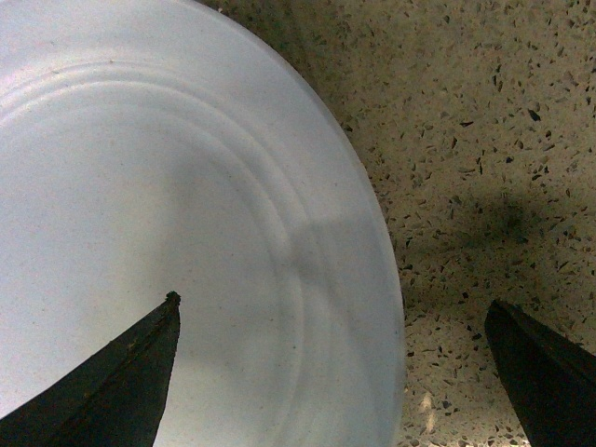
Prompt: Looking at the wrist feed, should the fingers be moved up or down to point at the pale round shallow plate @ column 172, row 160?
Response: up

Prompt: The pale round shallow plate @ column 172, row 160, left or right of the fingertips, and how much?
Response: left: 5.1 centimetres

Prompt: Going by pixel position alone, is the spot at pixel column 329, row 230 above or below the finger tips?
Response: above

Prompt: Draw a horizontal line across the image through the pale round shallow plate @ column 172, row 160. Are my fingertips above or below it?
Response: below

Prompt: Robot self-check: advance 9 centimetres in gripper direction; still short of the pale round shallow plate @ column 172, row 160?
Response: no

